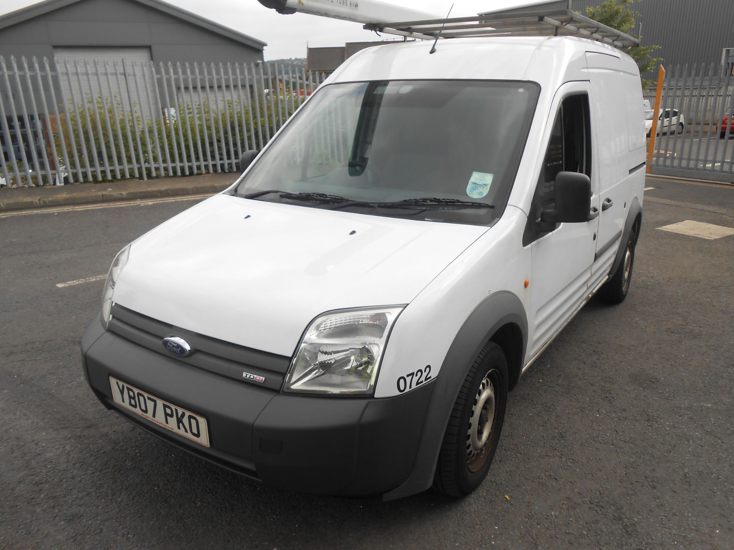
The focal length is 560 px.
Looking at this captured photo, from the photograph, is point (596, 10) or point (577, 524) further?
point (596, 10)

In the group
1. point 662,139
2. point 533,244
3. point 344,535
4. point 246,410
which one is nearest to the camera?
point 246,410

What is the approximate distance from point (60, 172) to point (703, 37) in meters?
38.8

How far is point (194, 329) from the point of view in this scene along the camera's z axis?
6.89 ft

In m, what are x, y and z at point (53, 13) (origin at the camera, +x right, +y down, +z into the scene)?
(-11.00, -9.20, 19.80)

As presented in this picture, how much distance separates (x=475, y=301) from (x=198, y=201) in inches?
322

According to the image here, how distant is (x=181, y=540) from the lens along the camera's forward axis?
2.22 metres

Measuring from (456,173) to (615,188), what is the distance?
1.73 metres

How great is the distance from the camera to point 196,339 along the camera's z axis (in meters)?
2.09

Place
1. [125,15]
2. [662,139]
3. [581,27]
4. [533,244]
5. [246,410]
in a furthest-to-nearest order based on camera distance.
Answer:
[125,15]
[662,139]
[581,27]
[533,244]
[246,410]

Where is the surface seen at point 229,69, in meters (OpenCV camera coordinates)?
(-2.80, -4.18, 11.48)

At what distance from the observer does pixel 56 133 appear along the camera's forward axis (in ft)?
33.4

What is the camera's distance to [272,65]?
39.9 ft

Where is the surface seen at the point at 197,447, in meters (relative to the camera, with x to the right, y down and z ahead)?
(-0.61, 0.62, 2.04)

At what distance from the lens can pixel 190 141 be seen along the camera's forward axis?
37.0 feet

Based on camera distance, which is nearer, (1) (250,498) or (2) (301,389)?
(2) (301,389)

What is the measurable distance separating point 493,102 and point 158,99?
9.83 m

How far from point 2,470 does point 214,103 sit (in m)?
10.3

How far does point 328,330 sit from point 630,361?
274cm

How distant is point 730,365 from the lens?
377cm

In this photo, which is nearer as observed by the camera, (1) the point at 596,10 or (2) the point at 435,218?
(2) the point at 435,218

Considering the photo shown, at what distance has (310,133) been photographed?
3299 mm

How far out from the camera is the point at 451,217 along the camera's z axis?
99.6 inches
